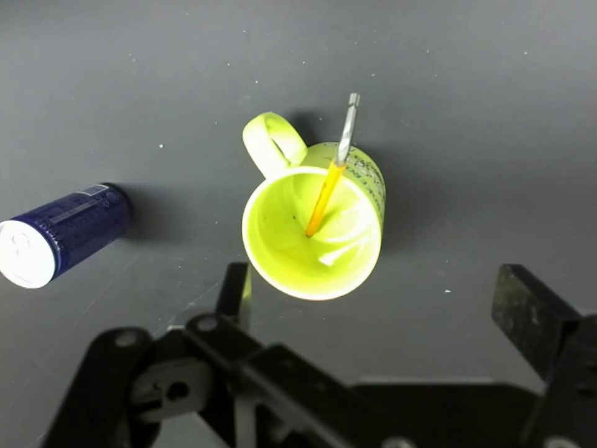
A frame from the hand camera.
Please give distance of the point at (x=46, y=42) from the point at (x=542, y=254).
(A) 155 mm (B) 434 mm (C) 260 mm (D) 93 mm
(B)
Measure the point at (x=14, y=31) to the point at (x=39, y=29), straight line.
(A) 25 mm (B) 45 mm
(A)
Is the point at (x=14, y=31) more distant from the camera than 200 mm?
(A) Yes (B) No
(A)
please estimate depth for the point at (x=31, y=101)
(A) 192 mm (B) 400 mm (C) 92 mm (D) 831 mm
(B)
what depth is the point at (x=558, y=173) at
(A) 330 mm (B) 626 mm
(A)
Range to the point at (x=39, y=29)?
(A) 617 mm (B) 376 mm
(B)
